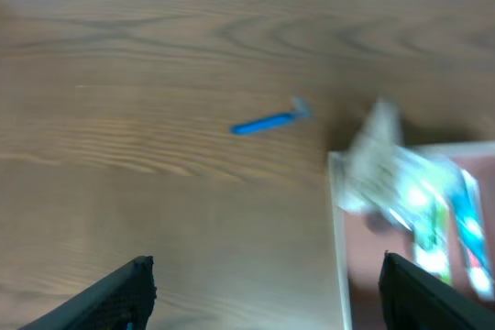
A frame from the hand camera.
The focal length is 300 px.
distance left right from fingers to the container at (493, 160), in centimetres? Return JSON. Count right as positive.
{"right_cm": 25.7}
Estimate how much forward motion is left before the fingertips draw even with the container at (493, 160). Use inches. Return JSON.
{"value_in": 8.8}
